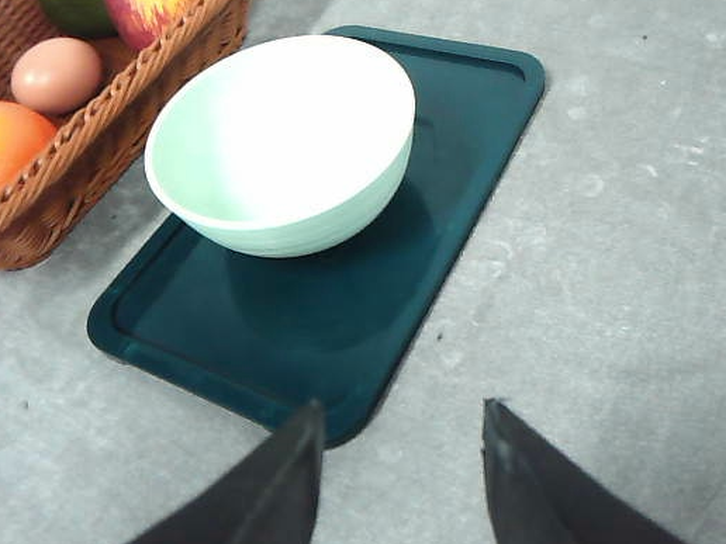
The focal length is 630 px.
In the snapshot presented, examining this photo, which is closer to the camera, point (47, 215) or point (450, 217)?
point (450, 217)

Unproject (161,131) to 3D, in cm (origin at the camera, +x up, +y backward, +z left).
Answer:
(6.9, -31.8, 9.8)

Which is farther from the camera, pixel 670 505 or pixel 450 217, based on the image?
pixel 450 217

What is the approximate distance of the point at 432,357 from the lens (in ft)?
0.952

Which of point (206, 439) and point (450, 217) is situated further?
point (450, 217)

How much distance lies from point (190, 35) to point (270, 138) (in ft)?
0.269

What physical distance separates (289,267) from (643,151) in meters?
0.198

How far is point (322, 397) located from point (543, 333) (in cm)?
10.4

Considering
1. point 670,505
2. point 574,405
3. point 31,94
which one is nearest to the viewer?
point 670,505

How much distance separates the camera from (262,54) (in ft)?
1.124

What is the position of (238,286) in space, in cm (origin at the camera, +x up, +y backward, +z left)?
(-0.7, -33.2, 6.4)

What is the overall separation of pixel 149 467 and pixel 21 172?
0.503ft

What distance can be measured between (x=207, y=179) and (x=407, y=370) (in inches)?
5.68

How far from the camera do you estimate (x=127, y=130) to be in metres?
0.381

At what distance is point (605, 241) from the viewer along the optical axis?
0.306 meters

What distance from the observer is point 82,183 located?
369mm

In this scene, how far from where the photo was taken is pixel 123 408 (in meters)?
0.308

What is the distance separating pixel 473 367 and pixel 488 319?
0.026 m

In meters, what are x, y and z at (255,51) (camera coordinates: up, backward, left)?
(0.117, -0.342, 0.057)

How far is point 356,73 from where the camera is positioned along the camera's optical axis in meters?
0.331

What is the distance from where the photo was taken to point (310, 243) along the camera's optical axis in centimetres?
29.0

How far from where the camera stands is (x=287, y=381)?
0.293 m

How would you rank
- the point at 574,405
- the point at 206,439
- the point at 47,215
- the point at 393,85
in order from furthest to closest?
the point at 47,215, the point at 393,85, the point at 206,439, the point at 574,405
